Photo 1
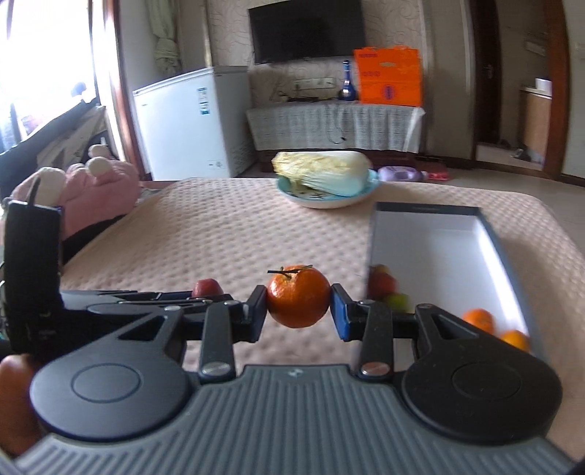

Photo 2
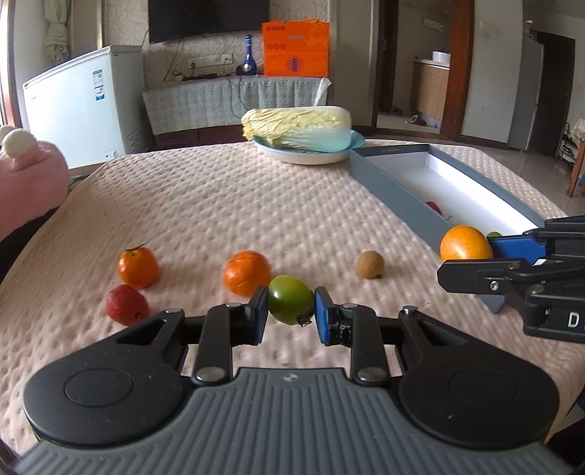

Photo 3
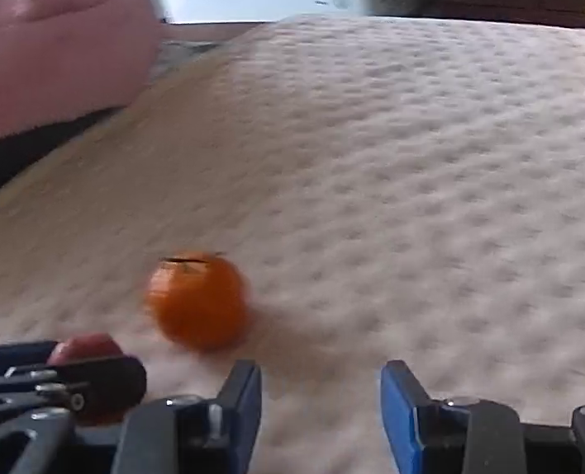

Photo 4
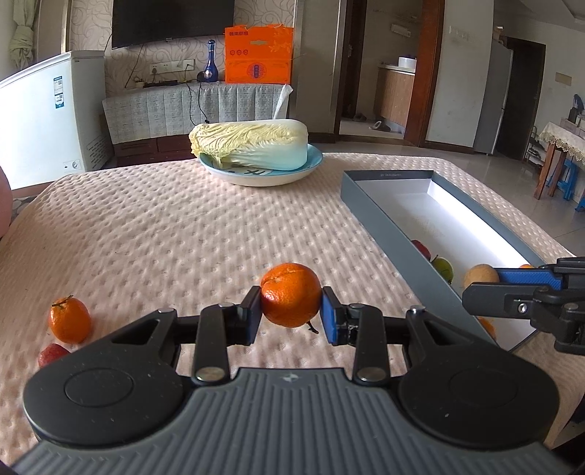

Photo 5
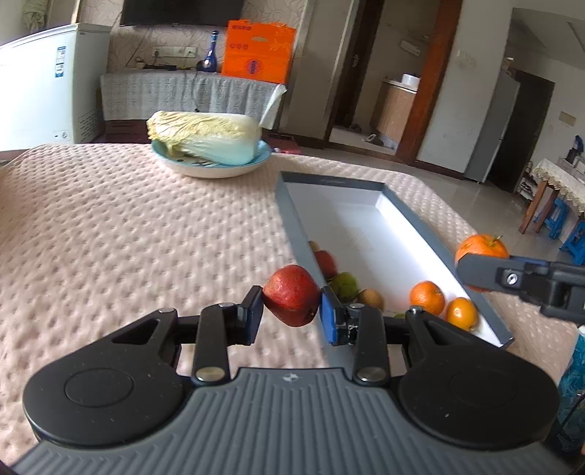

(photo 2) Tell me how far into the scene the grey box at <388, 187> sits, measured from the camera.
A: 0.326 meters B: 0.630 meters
A
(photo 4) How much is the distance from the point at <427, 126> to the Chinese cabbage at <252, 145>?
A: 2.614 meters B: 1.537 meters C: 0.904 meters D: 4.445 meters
A
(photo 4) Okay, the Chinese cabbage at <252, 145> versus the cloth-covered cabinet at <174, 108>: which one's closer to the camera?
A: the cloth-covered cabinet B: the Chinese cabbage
B
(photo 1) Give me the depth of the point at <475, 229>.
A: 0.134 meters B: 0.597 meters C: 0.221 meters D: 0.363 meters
D
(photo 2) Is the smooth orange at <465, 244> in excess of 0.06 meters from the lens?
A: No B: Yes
B
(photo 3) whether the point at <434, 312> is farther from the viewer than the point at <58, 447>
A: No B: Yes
B
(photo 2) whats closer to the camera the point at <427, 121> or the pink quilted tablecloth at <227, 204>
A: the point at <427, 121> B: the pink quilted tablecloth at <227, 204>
B
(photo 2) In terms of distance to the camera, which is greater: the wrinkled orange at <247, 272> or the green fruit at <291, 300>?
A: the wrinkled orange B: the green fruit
A
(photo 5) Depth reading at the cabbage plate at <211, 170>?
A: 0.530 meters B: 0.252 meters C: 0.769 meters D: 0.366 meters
D
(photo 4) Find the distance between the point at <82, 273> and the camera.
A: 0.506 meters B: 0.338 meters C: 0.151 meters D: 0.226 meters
D
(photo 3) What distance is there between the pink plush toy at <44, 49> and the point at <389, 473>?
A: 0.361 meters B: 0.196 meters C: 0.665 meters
A
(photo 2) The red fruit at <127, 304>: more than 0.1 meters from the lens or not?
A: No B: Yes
B
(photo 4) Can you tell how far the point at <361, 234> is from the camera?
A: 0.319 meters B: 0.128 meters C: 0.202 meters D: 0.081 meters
A
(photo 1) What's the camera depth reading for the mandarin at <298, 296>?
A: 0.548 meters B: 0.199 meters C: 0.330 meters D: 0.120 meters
D
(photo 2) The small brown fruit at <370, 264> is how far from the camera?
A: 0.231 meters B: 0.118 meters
A
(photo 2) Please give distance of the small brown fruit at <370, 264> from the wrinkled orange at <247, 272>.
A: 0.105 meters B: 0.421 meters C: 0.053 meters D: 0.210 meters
A
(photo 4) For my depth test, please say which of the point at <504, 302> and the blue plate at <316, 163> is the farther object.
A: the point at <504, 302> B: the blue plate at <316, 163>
B
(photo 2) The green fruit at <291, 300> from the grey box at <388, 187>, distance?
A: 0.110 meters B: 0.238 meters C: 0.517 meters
B
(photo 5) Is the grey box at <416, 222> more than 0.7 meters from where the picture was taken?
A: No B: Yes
A
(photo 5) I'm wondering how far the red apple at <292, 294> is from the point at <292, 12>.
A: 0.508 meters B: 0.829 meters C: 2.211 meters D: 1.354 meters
C
